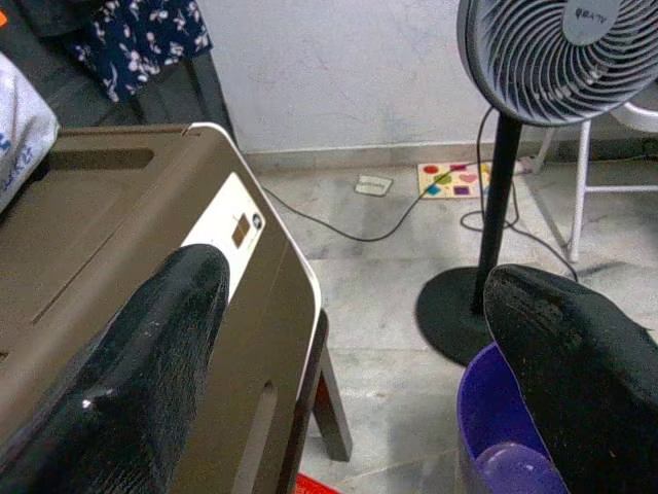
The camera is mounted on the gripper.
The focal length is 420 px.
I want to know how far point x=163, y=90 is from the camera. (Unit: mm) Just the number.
1055
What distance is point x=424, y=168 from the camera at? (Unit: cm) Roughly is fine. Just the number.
140
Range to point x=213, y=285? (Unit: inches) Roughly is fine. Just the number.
4
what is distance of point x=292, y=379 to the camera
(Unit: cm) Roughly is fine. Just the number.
33
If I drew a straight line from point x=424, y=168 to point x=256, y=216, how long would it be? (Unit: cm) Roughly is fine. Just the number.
117
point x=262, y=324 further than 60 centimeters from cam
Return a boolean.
false
